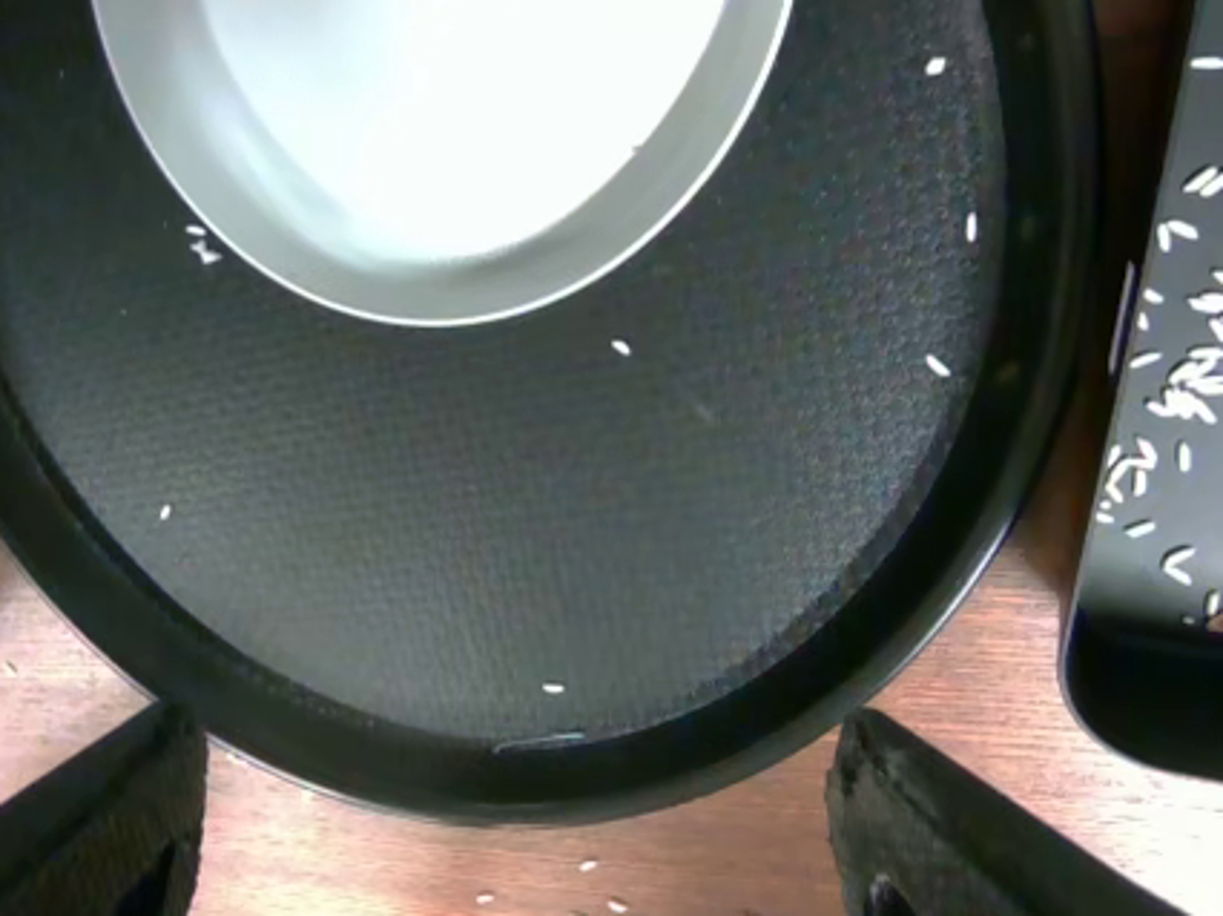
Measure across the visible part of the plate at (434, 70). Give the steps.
True size ≈ 16.7 cm
Edge pixels: (130, 111), (747, 111)
Apparent size = 747 - 130 = 617 px
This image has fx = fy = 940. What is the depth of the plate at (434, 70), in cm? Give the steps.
Depth = focal length · true size / apparent size = 940 · 16.7 / 617 = 25.4 cm
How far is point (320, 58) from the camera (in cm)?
25.6
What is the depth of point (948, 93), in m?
0.209
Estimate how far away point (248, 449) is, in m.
0.310
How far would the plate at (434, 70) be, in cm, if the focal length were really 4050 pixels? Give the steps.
Depth = focal length · true size / apparent size = 4050 · 16.7 / 617 = 109.6 cm
